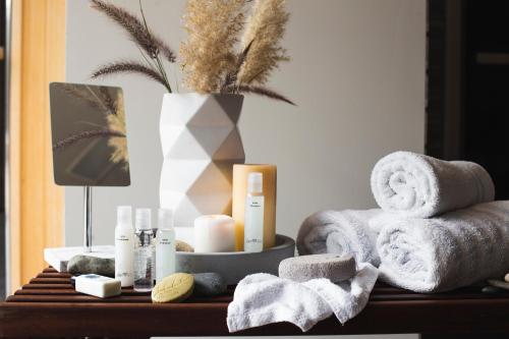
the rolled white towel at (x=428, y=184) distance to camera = 1.47m
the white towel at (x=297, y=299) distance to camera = 1.36m
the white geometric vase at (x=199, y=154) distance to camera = 1.60m
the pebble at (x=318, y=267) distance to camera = 1.42m
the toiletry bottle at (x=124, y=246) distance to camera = 1.46m
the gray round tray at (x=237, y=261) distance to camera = 1.49m
